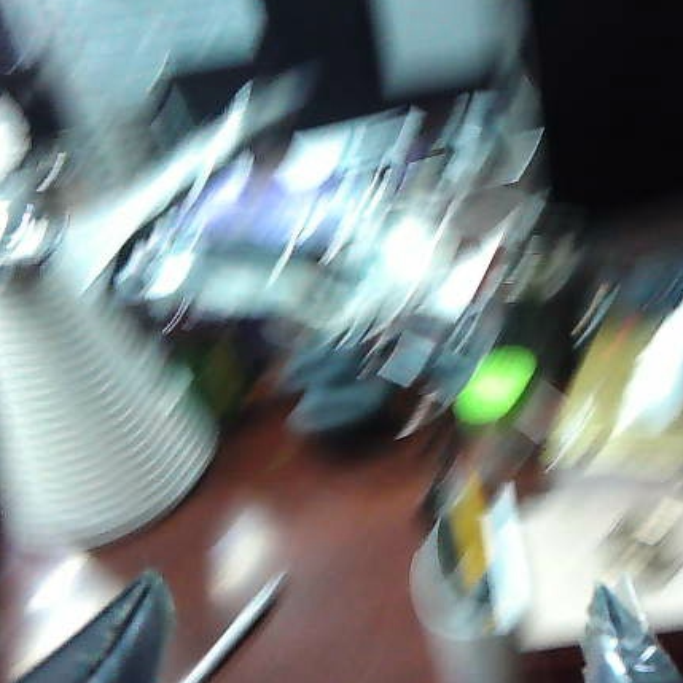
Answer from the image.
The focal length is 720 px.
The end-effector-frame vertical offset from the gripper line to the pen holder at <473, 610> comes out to 10 inches down.
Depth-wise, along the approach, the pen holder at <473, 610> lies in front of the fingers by 7 inches.
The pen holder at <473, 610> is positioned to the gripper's right.
